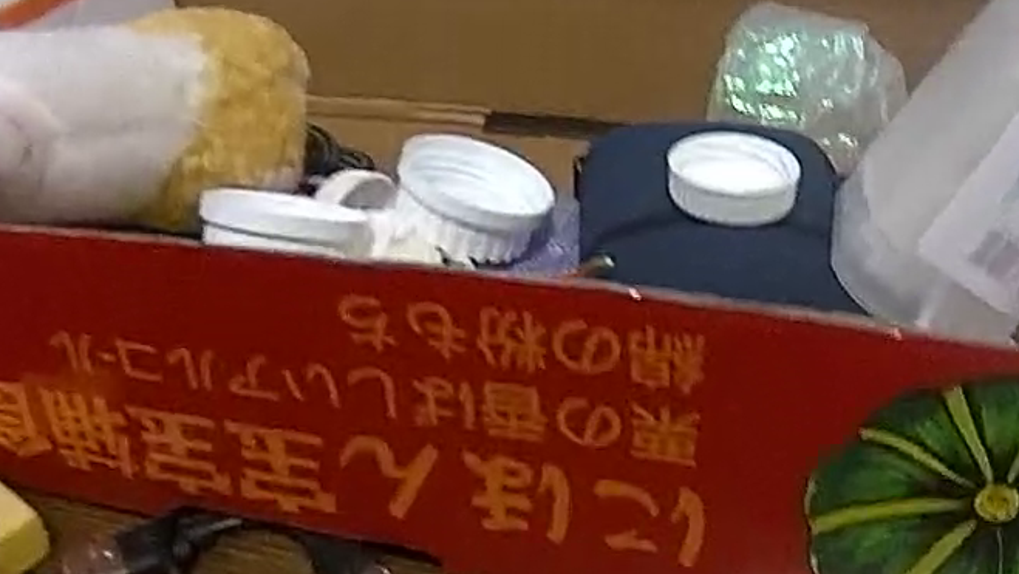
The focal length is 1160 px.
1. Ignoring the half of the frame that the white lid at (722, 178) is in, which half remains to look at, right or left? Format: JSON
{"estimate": "left"}
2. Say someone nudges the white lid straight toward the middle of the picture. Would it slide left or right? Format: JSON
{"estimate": "left"}
